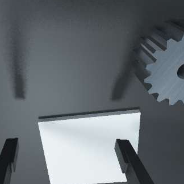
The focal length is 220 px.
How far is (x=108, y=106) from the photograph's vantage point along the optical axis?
0.160 meters

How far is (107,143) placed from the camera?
0.173 meters

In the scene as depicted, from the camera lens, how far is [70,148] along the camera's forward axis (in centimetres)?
17.1

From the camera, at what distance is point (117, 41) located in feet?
0.444

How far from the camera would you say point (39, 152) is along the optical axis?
174 mm

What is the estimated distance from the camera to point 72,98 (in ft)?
0.498
